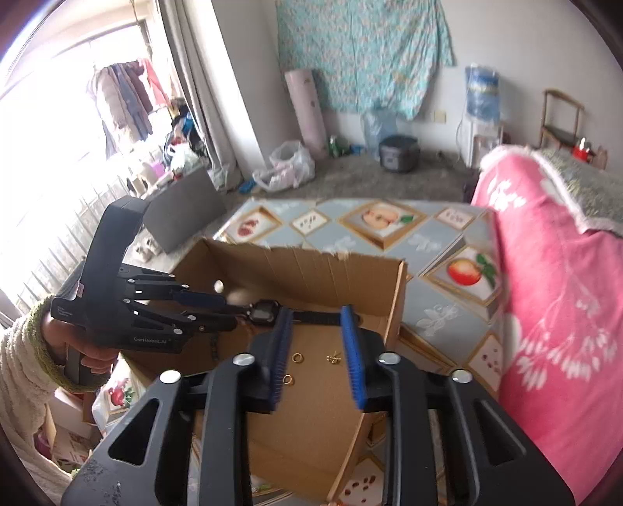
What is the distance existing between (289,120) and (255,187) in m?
0.657

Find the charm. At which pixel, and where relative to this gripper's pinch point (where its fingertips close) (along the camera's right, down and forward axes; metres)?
[334, 358], offset (0.017, 0.085, 0.136)

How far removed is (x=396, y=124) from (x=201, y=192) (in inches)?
57.50

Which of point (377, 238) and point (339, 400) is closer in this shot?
point (339, 400)

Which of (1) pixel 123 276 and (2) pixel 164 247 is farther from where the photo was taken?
(2) pixel 164 247

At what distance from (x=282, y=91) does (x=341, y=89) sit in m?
0.481

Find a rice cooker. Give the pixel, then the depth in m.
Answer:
(399,152), 1.337 m

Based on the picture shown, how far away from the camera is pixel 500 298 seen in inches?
10.00

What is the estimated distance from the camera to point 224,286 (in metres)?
0.375

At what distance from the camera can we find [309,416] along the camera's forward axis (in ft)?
0.720

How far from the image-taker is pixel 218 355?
0.962 ft

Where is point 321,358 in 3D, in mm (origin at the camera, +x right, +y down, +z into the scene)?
(3, 122, 268)

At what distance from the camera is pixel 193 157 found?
1359 mm

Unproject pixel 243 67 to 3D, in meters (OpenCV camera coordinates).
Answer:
(-0.518, -1.293, 1.202)

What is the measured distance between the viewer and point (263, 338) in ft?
0.303

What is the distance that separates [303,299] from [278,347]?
23.4 centimetres

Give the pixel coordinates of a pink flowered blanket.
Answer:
[545,292]

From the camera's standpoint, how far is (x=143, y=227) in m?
1.844

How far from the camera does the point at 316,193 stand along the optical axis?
4.838 ft

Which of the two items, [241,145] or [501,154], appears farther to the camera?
[241,145]

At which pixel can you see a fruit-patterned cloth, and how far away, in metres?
[389, 222], 0.420 metres

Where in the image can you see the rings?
(298, 357)

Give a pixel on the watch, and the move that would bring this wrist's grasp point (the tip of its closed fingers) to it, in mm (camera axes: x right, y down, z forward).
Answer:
[262,311], offset (-79, 41, 190)
